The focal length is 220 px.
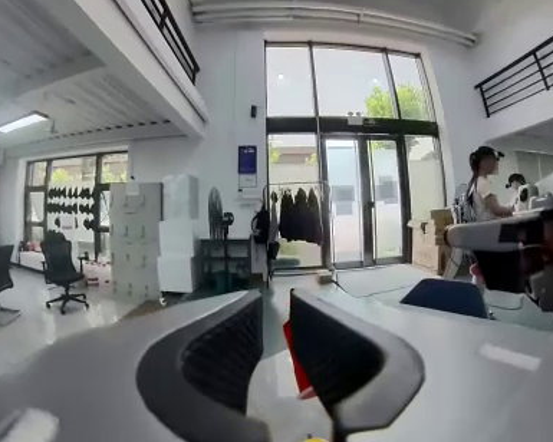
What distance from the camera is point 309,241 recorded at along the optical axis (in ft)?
10.40

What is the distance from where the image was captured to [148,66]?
149.6 cm

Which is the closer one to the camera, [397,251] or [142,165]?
[142,165]

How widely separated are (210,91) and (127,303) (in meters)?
3.68

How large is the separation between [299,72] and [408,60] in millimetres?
2702

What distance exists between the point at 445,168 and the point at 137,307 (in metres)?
5.83

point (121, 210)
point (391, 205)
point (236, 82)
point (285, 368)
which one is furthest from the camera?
point (391, 205)

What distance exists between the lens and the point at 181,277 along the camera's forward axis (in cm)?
287.8

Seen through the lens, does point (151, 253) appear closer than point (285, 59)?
Yes

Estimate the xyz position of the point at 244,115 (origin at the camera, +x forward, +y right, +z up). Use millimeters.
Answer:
(3297, -534, 1752)

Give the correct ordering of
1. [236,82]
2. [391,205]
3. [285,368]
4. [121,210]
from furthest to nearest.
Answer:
1. [391,205]
2. [236,82]
3. [121,210]
4. [285,368]

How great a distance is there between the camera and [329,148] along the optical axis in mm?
3682

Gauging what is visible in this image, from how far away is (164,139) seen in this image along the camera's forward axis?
3.26 meters

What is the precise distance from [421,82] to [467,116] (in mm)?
1270

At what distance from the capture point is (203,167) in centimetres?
331.3

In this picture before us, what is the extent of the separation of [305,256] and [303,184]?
1.30 m

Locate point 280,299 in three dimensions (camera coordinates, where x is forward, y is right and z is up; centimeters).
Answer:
(276.3, 5.5, -101.1)

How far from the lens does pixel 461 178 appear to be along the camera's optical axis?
11.228ft

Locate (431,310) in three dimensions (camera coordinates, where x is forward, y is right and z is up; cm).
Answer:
(77.9, 63.6, -39.4)

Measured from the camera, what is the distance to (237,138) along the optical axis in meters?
3.31

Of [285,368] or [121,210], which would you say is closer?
[285,368]

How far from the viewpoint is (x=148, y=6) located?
4.629 ft

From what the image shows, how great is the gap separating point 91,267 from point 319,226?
4.03 meters
